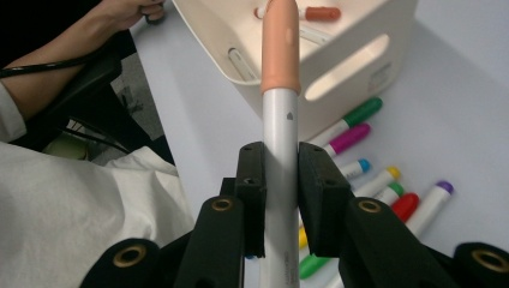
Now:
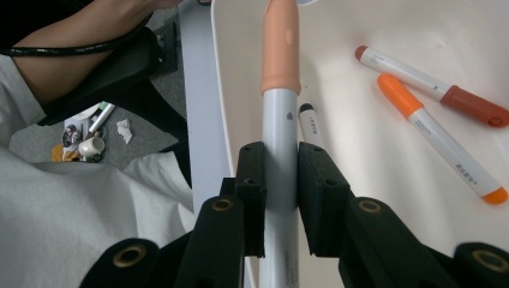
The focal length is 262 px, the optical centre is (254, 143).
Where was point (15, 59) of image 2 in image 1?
[2, 80]
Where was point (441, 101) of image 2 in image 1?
[304, 17]
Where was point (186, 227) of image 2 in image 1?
[167, 186]
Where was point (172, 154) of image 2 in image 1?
[145, 147]
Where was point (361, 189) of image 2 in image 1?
hidden
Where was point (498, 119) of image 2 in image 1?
[332, 12]
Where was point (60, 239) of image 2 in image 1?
[55, 207]
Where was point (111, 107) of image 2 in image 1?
hidden
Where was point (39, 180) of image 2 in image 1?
[31, 161]
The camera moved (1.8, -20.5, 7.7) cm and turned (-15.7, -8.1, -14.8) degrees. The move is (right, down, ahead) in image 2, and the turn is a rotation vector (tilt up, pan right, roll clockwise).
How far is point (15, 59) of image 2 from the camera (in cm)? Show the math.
Match in image 1: (2, 80)
Lens distortion: small
With the camera's turn undone = (2, 80) rotated by (15.7, 8.1, 14.8) degrees = (70, -52)
Parallax in y = -52 − 59 = -111 px
Pixels from centre = -52 − 143 = -195 px
Depth = (focal length × move down − pixels from centre × move ahead) / parallax = (262 × (-20.5) − (-195) × 7.7) / (-111) = (-5371 − (-1501.5)) / (-111) = -3869.5 / (-111) = 34.9 cm
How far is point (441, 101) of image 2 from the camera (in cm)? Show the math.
Match in image 1: (304, 17)
Lens distortion: small
With the camera's turn undone = (304, 17) rotated by (15.7, 8.1, 14.8) degrees = (408, -69)
Parallax in y = -69 − 101 = -170 px
Pixels from centre = -69 − 143 = -212 px
Depth = (focal length × move down − pixels from centre × move ahead) / parallax = (262 × (-20.5) − (-212) × 7.7) / (-170) = (-5371 − (-1632.4)) / (-170) = -3738.6 / (-170) = 22.0 cm
